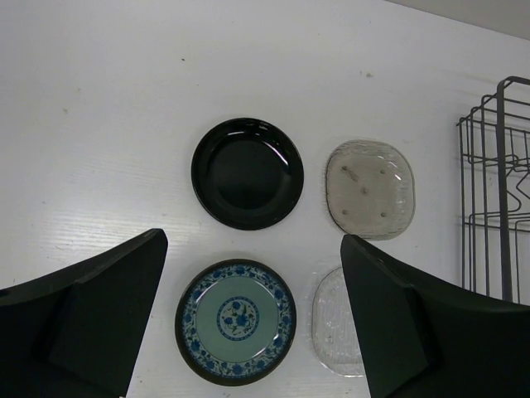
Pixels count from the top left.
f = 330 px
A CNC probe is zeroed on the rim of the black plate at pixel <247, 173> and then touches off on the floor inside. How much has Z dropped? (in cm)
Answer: 1.4
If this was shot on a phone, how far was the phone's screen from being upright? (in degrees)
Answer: 74
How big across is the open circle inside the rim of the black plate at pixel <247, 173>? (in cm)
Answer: 13.4
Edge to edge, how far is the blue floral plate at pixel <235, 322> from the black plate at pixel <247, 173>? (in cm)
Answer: 3.8
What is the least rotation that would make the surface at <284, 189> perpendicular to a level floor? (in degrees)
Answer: 68
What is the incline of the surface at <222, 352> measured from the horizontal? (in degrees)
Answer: 3
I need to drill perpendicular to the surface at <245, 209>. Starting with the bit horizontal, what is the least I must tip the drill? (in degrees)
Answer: 70
